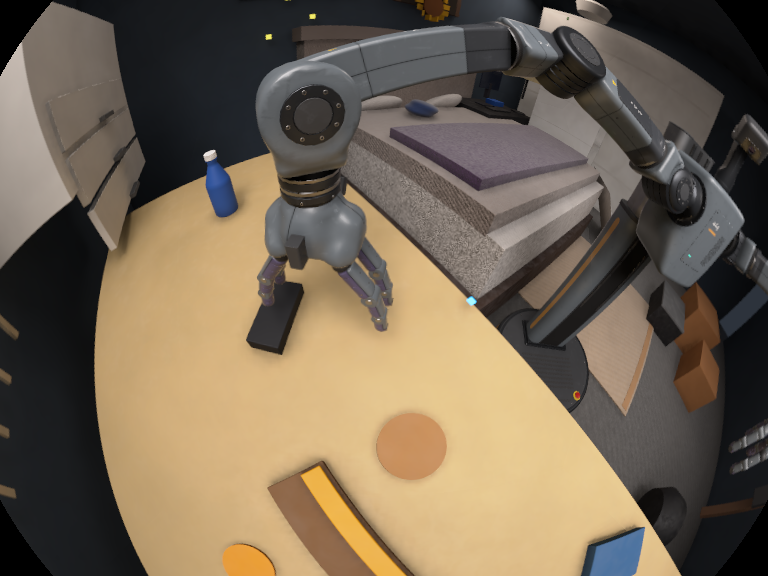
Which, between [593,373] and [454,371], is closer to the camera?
[454,371]

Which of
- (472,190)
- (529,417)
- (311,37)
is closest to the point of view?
(529,417)

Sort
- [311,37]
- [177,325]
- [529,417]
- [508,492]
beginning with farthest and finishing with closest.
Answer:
[311,37] → [177,325] → [529,417] → [508,492]

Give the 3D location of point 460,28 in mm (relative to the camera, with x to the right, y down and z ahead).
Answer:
(85, -289, 184)

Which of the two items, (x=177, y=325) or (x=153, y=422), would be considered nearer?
(x=153, y=422)

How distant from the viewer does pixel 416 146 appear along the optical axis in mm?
1191

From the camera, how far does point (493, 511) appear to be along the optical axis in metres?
0.26

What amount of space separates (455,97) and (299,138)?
2.55m

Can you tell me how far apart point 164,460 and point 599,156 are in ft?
13.79

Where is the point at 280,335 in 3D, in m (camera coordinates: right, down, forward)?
(-0.162, 0.075, 0.389)

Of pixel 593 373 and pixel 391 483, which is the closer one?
pixel 391 483

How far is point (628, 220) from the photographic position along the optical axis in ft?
1.77

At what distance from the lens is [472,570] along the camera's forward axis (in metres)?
0.20

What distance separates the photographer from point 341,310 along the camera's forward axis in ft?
1.51

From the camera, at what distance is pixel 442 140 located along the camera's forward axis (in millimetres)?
1217

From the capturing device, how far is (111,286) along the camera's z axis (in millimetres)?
429

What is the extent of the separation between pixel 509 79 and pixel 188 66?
4.02m

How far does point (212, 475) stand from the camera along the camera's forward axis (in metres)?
0.26

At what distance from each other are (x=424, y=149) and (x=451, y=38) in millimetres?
1052

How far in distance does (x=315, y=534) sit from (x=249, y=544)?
0.355 ft

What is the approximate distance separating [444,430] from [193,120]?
2.39 m

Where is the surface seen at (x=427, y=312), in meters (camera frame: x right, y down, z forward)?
(0.079, 0.044, 0.472)

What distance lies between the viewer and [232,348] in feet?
1.29
